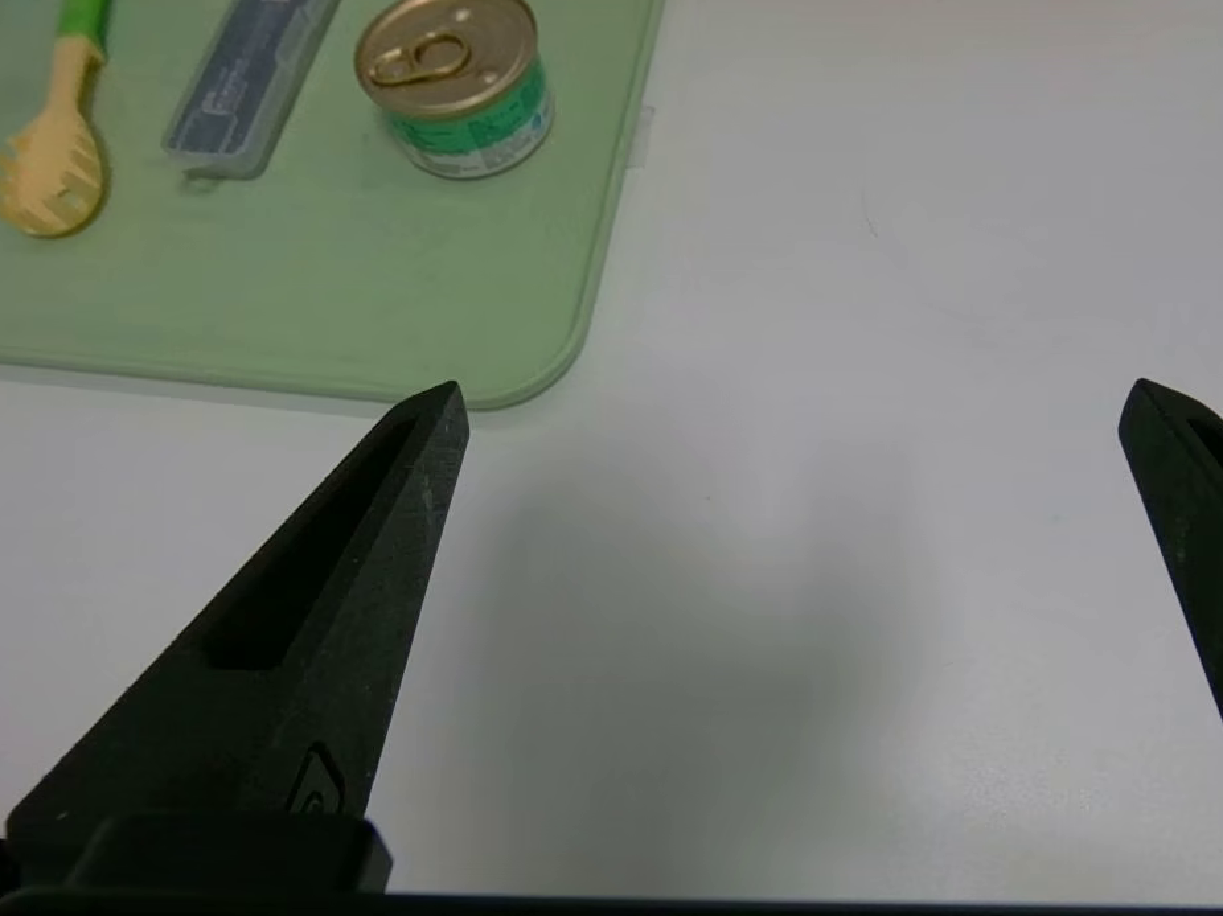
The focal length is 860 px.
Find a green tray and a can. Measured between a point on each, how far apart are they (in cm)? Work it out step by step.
Green tray: at (348, 276), depth ≈ 30.8 cm
Can: at (448, 48), depth ≈ 30.5 cm
Offset across the image ≈ 8.9 cm
Depth offset = 30.8 − 30.5 = 0.3 cm
Distance = √(offset across the image² + depth offset²) = √(8.9² + 0.3²) = 8.9 cm
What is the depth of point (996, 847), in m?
0.22
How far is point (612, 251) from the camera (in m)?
0.31
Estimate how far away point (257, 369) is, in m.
0.29
